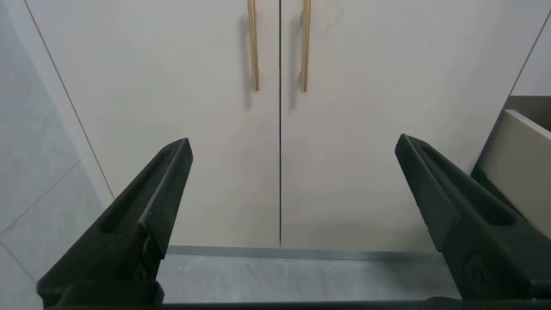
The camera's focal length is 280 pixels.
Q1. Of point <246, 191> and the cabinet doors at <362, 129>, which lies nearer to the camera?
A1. Looking at point <246, 191> and the cabinet doors at <362, 129>, what sits nearer the lens is the cabinet doors at <362, 129>.

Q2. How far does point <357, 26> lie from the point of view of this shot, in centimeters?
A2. Point <357, 26> lies at roughly 43.4cm from the camera.

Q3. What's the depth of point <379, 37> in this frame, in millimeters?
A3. Point <379, 37> sits 443mm from the camera.

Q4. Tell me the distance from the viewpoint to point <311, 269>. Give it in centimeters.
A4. Point <311, 269> is at a depth of 80.9cm.

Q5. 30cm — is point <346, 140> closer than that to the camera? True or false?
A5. False

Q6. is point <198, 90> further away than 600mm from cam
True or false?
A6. False

